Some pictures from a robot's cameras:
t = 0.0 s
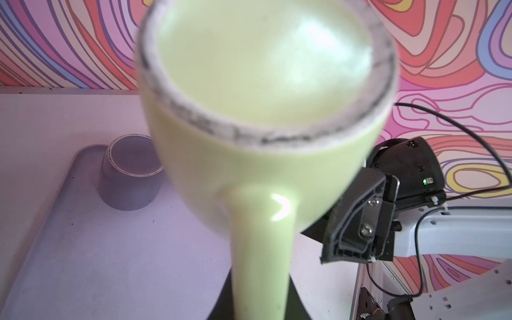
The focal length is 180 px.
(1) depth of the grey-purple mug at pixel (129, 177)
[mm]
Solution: 240 mm
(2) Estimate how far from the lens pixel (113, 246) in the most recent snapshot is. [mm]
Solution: 255 mm
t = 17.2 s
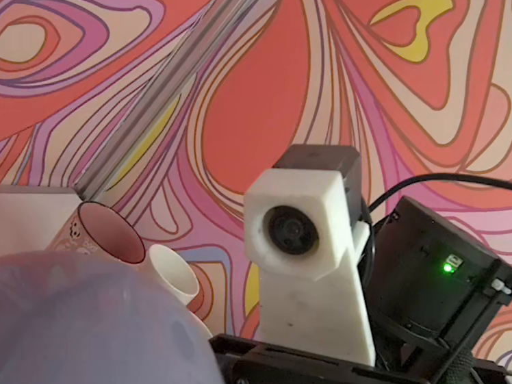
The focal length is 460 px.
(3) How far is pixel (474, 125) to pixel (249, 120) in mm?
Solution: 324 mm
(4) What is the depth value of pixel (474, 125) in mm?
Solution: 657 mm
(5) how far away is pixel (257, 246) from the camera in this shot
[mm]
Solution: 173 mm
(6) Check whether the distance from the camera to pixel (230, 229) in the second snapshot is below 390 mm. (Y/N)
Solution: N
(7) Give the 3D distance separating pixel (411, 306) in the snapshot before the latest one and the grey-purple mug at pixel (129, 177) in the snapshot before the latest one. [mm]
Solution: 534 mm
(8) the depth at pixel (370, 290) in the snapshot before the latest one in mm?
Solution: 522 mm
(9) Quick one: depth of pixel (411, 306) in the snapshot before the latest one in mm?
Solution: 343 mm
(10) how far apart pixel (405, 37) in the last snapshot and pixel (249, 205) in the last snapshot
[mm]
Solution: 599 mm
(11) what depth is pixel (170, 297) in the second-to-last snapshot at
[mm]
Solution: 259 mm
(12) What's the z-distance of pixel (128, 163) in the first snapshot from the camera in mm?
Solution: 249 mm
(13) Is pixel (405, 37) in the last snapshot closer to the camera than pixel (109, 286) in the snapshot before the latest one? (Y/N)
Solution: N
